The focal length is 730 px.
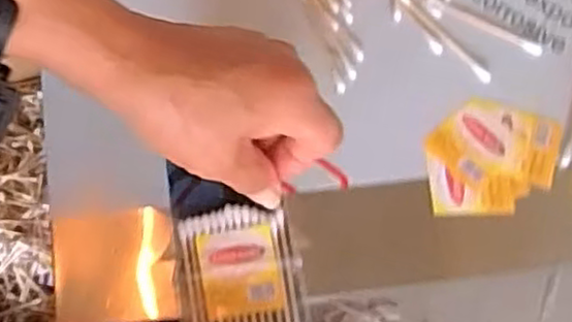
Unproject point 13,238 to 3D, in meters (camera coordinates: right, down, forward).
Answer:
(-0.283, 0.081, 0.731)

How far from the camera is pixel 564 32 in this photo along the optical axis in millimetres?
446

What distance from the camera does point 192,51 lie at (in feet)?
1.018

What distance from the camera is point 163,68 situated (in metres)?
0.298

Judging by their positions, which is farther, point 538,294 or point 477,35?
point 538,294

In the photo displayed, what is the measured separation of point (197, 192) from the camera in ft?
1.276

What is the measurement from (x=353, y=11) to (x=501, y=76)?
0.091 meters

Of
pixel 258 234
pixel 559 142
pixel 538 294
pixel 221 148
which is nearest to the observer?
pixel 221 148

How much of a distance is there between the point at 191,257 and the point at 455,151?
0.513ft

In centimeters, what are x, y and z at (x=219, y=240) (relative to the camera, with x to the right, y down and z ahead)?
(-3.6, 4.1, 37.9)

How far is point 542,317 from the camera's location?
860 mm

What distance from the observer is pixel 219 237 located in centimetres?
37.9

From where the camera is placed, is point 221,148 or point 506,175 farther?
point 506,175

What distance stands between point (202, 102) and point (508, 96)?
203mm

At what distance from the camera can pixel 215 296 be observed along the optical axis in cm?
36.9

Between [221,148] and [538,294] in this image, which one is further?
[538,294]

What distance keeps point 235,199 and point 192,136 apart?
0.268 feet

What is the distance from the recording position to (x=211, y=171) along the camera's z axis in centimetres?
32.3

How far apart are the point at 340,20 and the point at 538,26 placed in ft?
0.385

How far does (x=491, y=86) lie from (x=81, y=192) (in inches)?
9.36

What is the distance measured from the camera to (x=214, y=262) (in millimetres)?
375

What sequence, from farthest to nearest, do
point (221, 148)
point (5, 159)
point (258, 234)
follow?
1. point (5, 159)
2. point (258, 234)
3. point (221, 148)

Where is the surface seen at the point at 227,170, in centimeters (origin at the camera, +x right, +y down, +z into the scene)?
(-2.7, 0.4, 32.5)
